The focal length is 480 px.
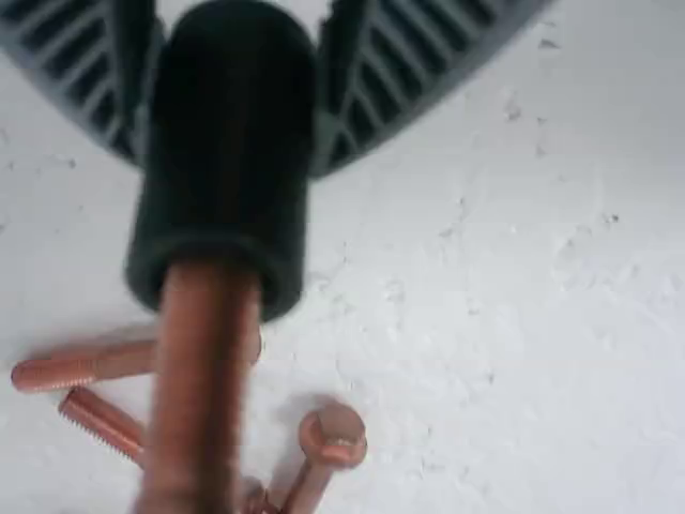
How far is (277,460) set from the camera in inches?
8.34

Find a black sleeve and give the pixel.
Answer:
(226, 161)

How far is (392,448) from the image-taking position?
8.18 inches

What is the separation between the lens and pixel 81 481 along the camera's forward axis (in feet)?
0.698

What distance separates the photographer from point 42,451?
21.6 centimetres

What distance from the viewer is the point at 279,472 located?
0.211 m

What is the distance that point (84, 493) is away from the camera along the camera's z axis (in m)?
0.212
